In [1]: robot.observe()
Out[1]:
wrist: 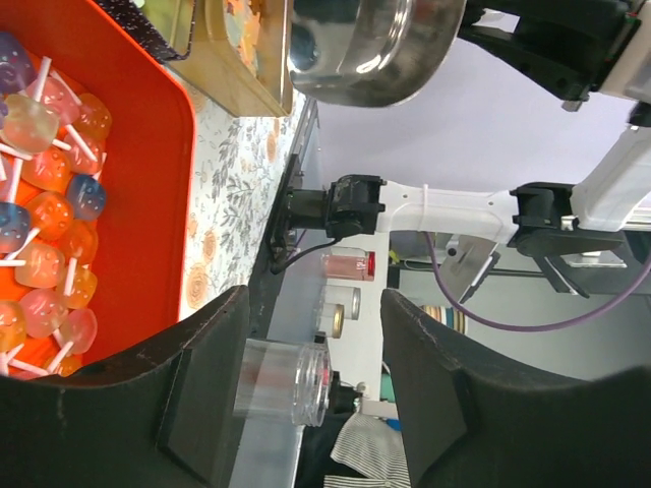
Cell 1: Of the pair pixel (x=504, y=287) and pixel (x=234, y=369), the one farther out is pixel (x=504, y=287).
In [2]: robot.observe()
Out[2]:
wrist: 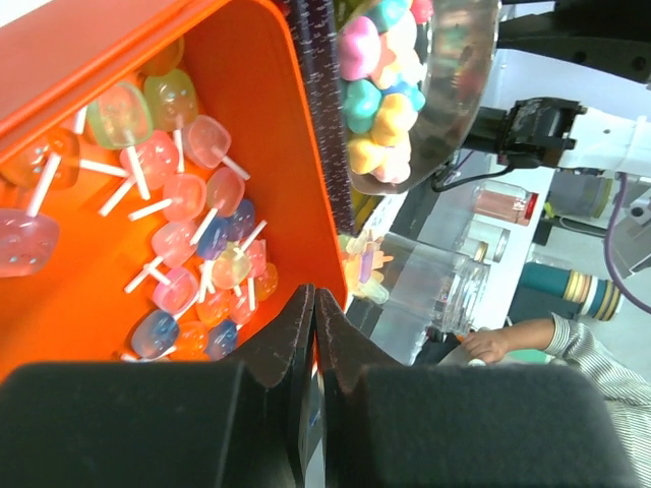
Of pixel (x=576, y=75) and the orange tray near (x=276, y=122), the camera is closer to the orange tray near (x=276, y=122).
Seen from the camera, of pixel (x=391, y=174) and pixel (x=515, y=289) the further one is pixel (x=515, y=289).
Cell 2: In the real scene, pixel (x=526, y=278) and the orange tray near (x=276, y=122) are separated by 265 centimetres, point to point.
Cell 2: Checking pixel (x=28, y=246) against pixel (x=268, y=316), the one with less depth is pixel (x=28, y=246).
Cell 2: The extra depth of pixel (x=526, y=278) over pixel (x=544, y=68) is 169 centimetres.
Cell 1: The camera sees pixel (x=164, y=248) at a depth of 21 centimetres.
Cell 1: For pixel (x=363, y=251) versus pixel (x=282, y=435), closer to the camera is pixel (x=282, y=435).
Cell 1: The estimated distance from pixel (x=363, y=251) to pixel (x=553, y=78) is 72 centimetres.
